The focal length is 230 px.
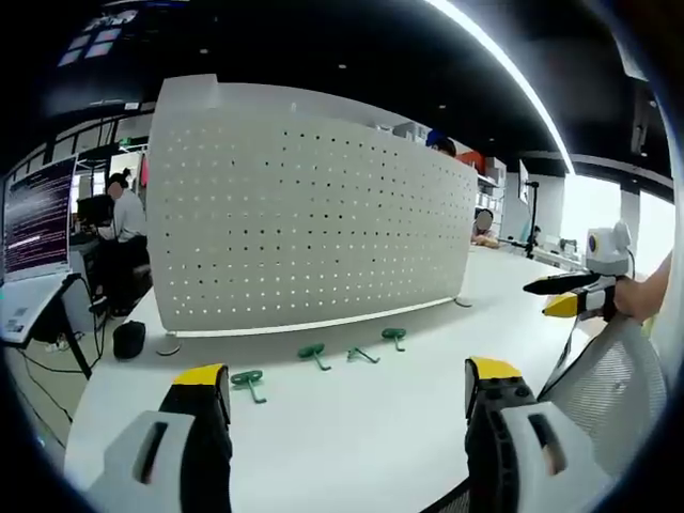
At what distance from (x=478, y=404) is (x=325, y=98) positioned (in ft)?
10.86

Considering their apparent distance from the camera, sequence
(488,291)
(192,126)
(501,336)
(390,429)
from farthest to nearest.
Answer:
(488,291) > (501,336) > (192,126) > (390,429)

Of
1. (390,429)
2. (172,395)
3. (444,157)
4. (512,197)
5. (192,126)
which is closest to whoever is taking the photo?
(172,395)

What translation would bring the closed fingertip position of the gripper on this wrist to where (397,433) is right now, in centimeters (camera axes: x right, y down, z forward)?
(6.0, 14.2, 7.0)

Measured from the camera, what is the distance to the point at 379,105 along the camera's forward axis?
108.87 inches

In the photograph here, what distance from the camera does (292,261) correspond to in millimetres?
361

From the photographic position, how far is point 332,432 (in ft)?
0.64

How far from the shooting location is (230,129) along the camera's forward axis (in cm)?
26.1

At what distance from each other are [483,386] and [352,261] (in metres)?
0.35

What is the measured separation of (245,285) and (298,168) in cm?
20.3

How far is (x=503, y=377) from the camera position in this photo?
0.235 ft

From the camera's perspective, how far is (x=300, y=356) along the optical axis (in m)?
0.32

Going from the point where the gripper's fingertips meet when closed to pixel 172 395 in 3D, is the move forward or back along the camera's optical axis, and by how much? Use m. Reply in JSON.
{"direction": "back", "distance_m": 0.063}

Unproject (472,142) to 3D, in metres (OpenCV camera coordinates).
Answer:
(2.526, -2.340, 3.505)

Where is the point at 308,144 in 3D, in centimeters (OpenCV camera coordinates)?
(-5.8, -18.2, 31.8)

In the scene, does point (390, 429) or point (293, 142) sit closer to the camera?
point (390, 429)

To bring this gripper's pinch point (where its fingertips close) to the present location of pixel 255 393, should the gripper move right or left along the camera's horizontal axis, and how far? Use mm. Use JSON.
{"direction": "left", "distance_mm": 110}

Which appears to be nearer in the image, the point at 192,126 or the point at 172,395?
the point at 172,395

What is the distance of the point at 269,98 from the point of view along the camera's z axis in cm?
219.6

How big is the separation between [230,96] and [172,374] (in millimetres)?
3034

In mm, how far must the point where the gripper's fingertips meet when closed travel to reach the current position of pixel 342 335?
284

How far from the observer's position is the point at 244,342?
1.092 ft

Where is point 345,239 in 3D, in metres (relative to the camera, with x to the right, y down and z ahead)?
(0.001, -0.037, 0.392)

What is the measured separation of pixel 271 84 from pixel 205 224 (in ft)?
9.83

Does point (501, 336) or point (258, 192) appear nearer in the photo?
point (258, 192)

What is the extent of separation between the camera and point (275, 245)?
342 mm

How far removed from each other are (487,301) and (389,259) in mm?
389
